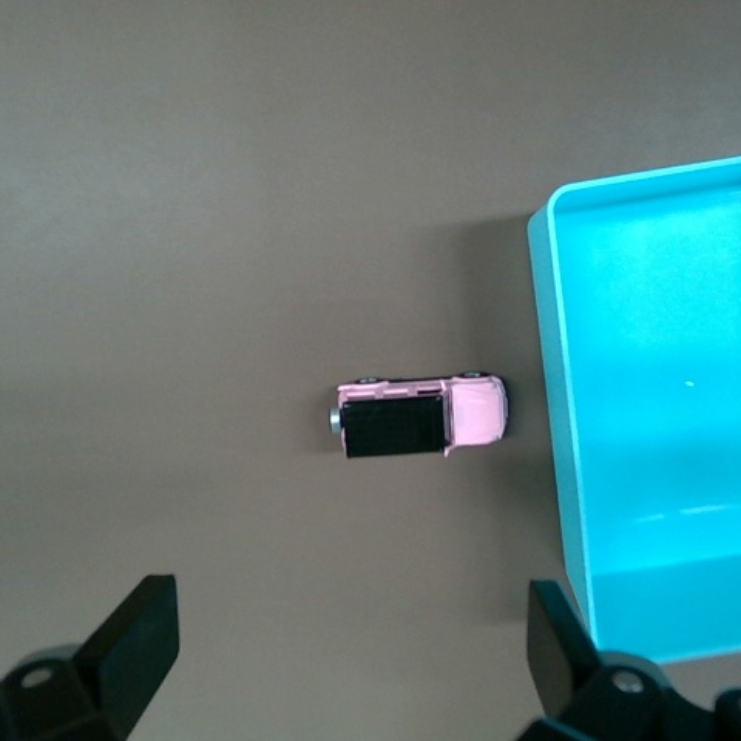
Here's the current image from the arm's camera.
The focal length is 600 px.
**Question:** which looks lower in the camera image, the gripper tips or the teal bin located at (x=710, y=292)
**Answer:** the gripper tips

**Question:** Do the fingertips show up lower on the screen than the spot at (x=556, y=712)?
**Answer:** no

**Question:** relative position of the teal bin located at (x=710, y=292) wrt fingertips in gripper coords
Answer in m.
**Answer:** right by 0.253, then up by 0.087, then forward by 0.299

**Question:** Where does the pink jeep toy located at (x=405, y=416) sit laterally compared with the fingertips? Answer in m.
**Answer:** right by 0.019

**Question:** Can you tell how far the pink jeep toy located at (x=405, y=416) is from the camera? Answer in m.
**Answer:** 0.421

